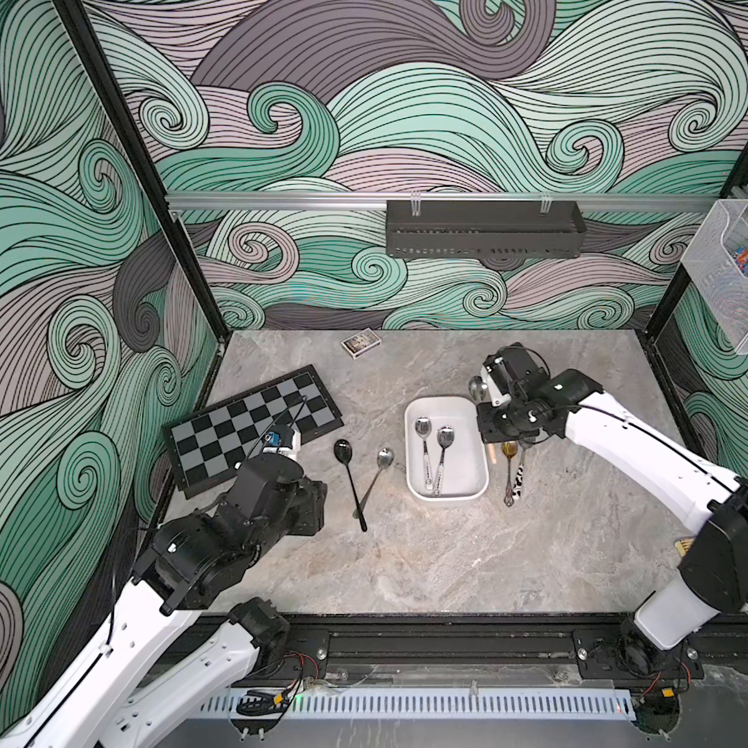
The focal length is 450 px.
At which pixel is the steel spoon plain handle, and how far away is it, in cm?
(385, 457), 97.3 cm
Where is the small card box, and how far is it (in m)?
(359, 343), 1.191 m
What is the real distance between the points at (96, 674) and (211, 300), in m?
0.944
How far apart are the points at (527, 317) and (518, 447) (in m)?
0.407
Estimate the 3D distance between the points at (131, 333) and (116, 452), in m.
0.231
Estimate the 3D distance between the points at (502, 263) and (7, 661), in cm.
113.8
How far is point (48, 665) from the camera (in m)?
0.687
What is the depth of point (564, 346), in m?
1.213
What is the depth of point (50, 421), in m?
0.694
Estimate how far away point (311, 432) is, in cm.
100.4
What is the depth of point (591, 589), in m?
0.818
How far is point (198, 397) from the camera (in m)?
1.155
